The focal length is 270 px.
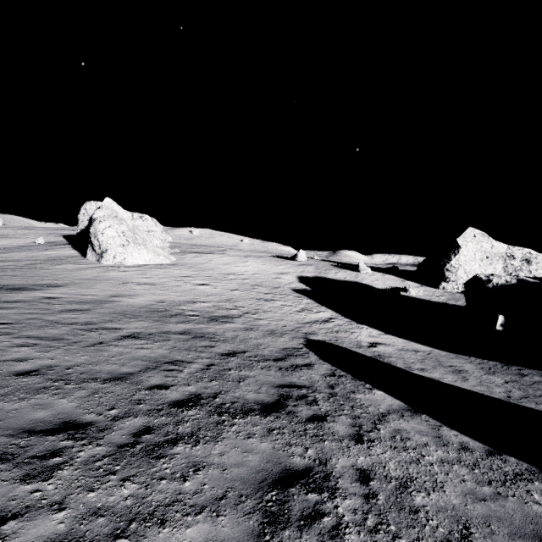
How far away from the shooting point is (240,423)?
595 cm

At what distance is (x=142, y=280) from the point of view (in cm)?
2311

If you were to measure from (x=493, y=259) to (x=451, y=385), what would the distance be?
1062 inches

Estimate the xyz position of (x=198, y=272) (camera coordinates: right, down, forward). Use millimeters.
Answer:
(-7824, 137, 29281)

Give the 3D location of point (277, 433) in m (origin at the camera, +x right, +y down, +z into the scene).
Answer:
(0.14, 3.47, 5.79)

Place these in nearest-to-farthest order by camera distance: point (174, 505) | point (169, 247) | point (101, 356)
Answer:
point (174, 505) → point (101, 356) → point (169, 247)

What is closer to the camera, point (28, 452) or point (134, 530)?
point (134, 530)

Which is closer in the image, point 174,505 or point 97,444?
point 174,505

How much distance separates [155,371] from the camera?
26.5 feet

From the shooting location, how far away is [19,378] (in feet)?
21.4

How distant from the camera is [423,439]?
256 inches

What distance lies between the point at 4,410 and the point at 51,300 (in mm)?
11593

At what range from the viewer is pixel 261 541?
332 centimetres

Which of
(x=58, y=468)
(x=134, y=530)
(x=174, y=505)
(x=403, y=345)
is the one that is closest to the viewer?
(x=134, y=530)

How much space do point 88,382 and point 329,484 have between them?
601 centimetres

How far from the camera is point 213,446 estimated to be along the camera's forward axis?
5.02 metres

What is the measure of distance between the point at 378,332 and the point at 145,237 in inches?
1303

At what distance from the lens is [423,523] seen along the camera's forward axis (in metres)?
3.96

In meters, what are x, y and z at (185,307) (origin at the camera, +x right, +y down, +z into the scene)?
(-5.42, 2.32, 17.09)

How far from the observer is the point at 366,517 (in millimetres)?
3932

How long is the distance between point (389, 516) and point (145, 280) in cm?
2309

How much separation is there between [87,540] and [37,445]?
85.6 inches

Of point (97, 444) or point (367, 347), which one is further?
point (367, 347)
